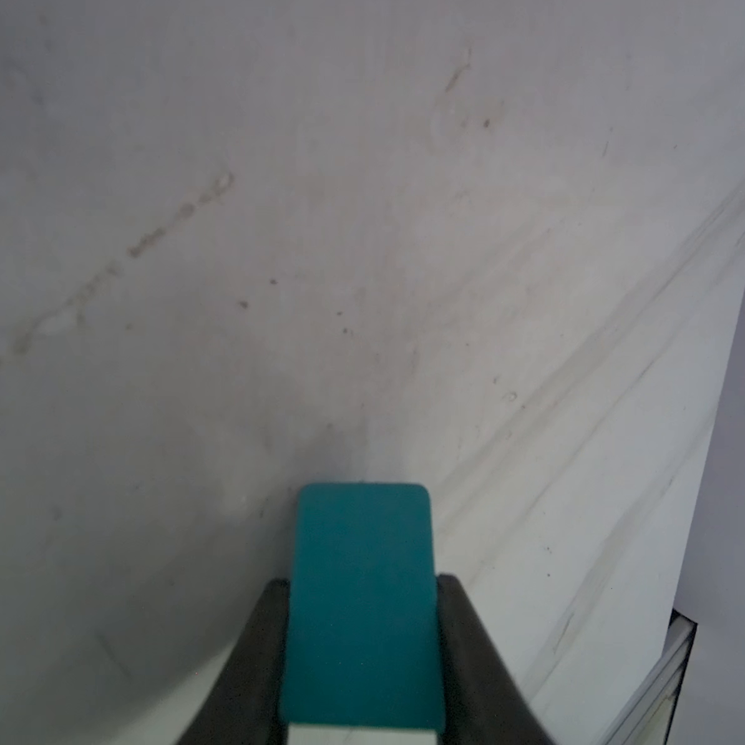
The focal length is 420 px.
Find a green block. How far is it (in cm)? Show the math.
Location: (362, 631)
Endpoints: (290, 600), (435, 608)
Apparent size = √((435 − 290)² + (608 − 600)²) = 145 px
Actual size ≈ 2.8 cm
Distance = focal length × actual size ÷ apparent size = 420 × 2.8 ÷ 145 = 8.1 cm
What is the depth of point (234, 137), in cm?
7.3
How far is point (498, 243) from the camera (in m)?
0.119
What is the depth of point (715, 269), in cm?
23.2
